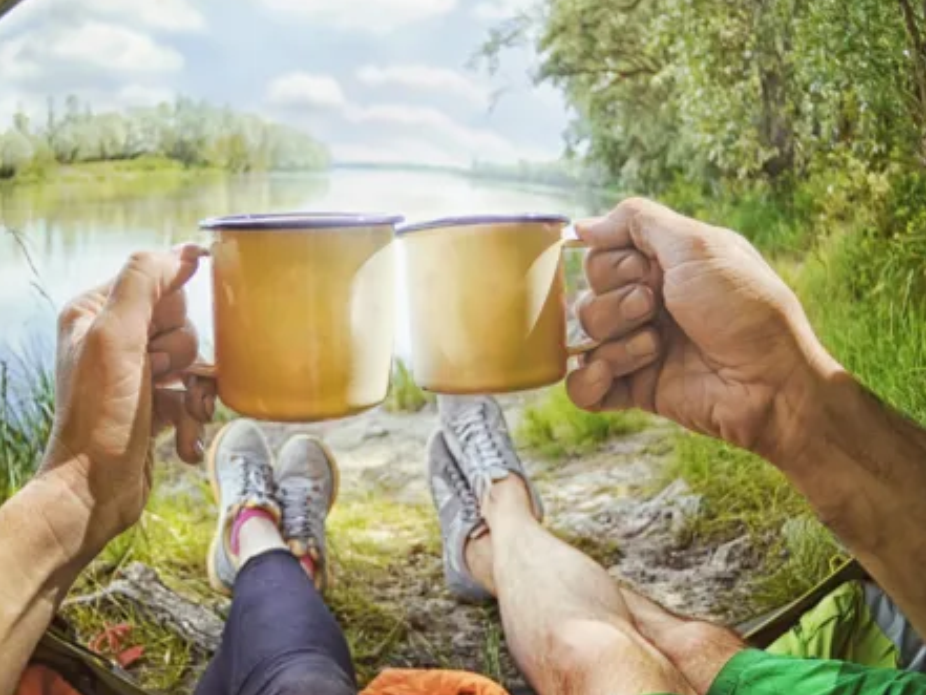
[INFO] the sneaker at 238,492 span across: 0.09m
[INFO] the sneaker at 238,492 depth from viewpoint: 2.33m
